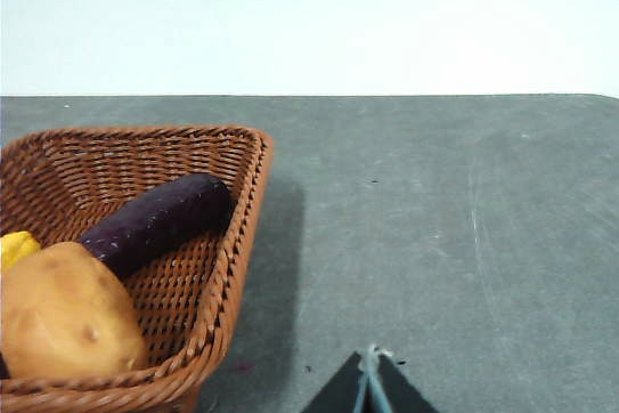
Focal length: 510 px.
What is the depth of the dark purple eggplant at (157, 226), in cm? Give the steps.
True span ≈ 4.1 cm
Opposite edges: (142, 194), (169, 250)
Apparent span = √((169 - 142)² + (250 - 194)²) = 62 px
Depth = focal length × true span / apparent span = 510 × 4.1 / 62 = 33.7 cm
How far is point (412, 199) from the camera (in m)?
0.462
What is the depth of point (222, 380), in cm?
28.1
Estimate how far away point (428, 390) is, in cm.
27.9
